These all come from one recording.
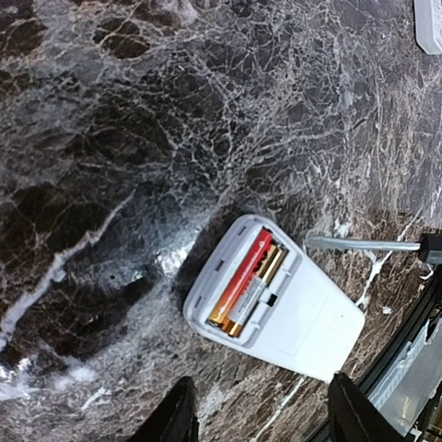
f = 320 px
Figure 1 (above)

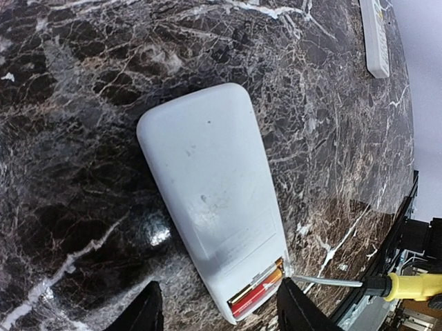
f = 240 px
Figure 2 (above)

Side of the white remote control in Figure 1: right.
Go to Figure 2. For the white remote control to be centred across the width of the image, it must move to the left.
